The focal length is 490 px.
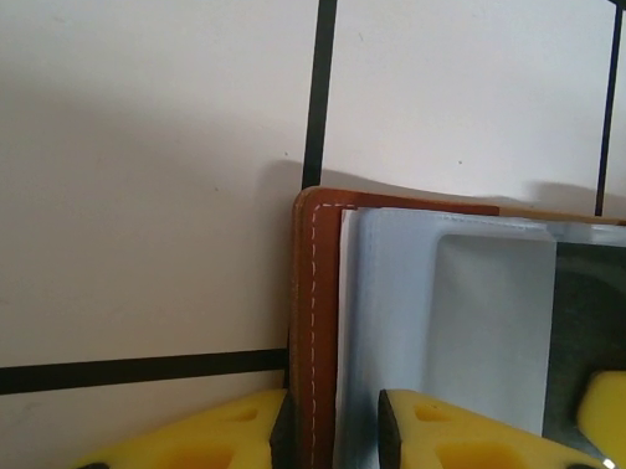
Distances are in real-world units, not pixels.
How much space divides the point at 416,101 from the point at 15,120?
74 millimetres

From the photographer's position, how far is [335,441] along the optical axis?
90 millimetres

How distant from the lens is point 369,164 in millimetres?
100

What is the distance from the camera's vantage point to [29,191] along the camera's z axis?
2.78 inches

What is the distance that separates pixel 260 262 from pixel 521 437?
0.050 metres

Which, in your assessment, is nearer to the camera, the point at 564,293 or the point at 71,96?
the point at 71,96

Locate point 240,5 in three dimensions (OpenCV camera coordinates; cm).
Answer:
(-1.2, -3.9, 8.4)

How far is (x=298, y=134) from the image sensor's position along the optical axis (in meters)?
0.091

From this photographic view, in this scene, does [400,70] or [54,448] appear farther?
[400,70]

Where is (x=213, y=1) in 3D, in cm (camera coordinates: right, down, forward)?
(-1.6, -3.9, 8.1)

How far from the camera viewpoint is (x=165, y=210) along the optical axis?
8.0cm

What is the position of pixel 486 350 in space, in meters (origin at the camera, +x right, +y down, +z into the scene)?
(0.039, 0.026, 0.108)

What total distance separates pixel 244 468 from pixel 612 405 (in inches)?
3.69

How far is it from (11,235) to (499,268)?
92mm

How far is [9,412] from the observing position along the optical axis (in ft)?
0.234

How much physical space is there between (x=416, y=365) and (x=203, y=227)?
0.051m

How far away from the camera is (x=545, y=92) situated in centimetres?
12.7

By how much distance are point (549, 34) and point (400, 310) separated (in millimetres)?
87

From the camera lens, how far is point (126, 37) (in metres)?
0.075

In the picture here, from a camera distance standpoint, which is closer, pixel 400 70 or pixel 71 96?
pixel 71 96

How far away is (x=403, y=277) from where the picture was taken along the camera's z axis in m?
0.095
